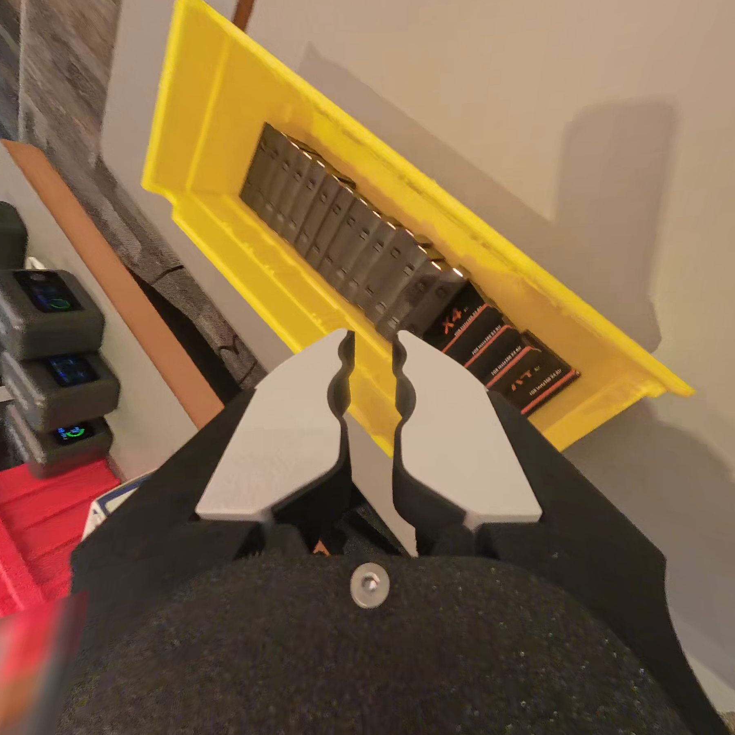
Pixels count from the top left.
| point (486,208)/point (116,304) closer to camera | point (486,208) |
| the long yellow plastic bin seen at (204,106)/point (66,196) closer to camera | the long yellow plastic bin seen at (204,106) |
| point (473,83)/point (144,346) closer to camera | point (473,83) |
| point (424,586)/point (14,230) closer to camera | point (424,586) |
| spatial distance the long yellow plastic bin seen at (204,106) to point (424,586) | 266 mm |
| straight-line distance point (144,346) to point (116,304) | 50 mm |
